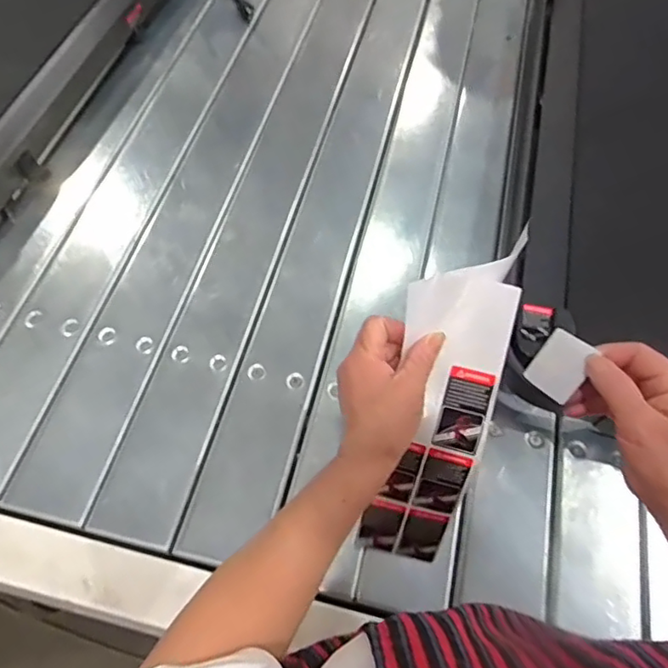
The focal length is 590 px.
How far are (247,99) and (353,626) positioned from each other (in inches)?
33.32

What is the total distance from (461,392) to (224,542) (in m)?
0.329

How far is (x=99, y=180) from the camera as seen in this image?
3.072 ft

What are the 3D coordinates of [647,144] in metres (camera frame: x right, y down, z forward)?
(0.711, -0.430, 1.346)

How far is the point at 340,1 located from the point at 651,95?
72.0 cm

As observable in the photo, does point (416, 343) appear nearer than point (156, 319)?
Yes

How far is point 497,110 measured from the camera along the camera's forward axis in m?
1.027

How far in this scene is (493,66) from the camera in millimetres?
1119

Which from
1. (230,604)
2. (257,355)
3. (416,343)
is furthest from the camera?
(257,355)

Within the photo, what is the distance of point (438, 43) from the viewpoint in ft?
3.832

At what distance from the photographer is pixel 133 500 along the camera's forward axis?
2.229ft

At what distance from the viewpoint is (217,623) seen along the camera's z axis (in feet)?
1.182

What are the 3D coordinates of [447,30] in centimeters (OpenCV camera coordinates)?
(22.5, -60.3, 117.6)

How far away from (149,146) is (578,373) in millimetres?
833

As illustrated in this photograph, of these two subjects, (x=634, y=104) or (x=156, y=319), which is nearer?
(x=156, y=319)

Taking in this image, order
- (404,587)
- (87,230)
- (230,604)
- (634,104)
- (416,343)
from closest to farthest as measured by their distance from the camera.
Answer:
(230,604) → (416,343) → (404,587) → (87,230) → (634,104)

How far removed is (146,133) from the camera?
1.014 m

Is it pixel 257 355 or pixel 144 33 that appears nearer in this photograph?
pixel 257 355

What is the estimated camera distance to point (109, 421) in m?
0.712

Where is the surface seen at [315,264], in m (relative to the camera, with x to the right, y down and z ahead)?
(-0.030, -0.113, 0.965)

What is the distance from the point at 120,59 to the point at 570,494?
1.017 metres

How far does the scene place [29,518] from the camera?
0.650 m

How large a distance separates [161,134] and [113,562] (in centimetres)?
71.3
